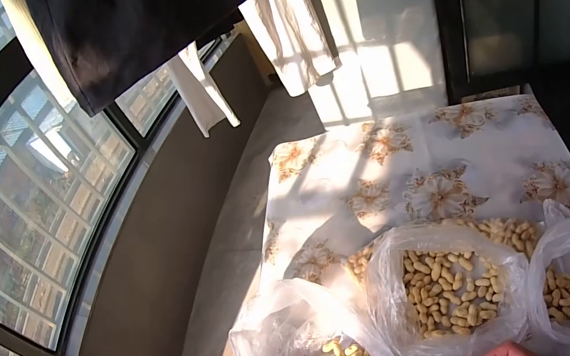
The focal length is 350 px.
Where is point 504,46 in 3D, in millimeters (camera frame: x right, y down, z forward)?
(807, -553, 1099)

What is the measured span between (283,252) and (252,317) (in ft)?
0.531

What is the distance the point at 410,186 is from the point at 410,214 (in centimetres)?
6.2

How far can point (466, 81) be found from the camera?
123.2 centimetres

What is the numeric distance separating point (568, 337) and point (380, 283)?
258 millimetres

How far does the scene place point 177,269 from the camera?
1287 mm

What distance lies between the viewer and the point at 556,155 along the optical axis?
501mm

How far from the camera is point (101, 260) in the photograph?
1.100 m

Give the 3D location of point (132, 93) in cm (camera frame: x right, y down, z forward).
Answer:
(-78.6, -42.6, 160.0)

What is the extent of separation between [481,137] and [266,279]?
0.490 meters

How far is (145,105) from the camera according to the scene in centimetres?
189.2

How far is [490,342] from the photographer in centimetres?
34.3

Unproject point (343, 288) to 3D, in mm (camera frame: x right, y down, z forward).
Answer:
(89, 174, 525)

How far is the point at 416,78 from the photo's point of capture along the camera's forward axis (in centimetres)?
119.4

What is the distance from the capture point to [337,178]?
27.01 inches

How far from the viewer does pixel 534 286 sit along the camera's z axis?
32.9cm
